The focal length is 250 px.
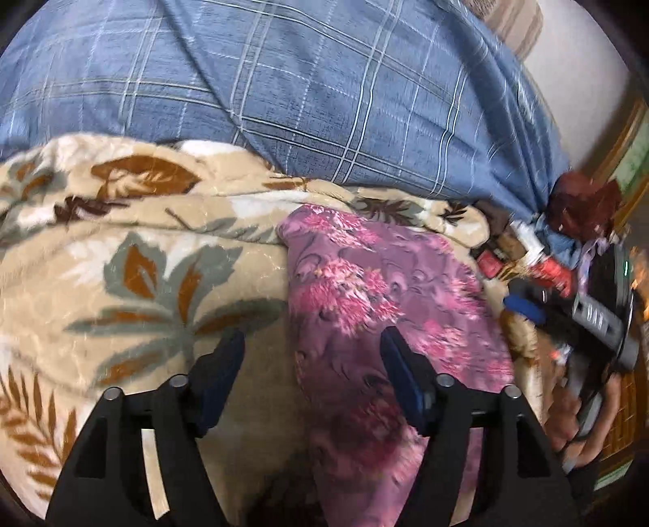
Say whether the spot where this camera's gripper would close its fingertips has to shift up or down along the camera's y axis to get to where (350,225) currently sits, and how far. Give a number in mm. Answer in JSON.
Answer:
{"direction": "up", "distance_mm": 70}

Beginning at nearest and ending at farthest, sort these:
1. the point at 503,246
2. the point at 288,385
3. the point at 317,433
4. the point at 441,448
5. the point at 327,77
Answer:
the point at 441,448 → the point at 317,433 → the point at 288,385 → the point at 327,77 → the point at 503,246

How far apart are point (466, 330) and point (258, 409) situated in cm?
19.6

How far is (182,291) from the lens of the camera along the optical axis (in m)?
0.168

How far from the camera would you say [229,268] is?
0.200 m

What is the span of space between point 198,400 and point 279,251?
180 mm

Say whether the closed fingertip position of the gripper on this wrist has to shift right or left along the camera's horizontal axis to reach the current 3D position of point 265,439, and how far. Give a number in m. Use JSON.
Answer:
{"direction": "left", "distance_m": 0.030}

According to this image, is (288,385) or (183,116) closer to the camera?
(288,385)

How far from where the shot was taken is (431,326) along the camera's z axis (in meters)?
0.181

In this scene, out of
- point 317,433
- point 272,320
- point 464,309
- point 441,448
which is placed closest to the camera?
point 441,448

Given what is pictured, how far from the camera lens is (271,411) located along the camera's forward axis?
0.143 metres

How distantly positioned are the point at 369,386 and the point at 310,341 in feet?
0.151

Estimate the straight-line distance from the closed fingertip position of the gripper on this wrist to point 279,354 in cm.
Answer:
5.7

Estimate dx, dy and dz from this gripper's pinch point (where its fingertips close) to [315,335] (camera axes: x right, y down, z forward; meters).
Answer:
(0.002, 0.008, 0.021)

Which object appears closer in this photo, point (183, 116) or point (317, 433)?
point (317, 433)

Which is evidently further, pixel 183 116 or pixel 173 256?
pixel 183 116

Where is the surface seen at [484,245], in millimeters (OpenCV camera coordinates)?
(337, -41, 406)

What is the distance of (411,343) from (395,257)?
0.081 metres

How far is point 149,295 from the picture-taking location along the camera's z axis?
15.4cm

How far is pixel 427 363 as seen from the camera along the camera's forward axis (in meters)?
0.085

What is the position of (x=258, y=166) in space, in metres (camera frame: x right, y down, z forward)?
(-0.064, -0.117, 0.273)

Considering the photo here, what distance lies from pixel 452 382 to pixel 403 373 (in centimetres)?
1.9

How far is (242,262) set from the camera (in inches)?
8.24

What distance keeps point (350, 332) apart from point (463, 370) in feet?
0.383

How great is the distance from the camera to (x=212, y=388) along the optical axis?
0.072 metres

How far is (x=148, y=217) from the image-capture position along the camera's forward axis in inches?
7.31

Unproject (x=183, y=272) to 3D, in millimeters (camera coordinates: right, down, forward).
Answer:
(-101, 5, 177)
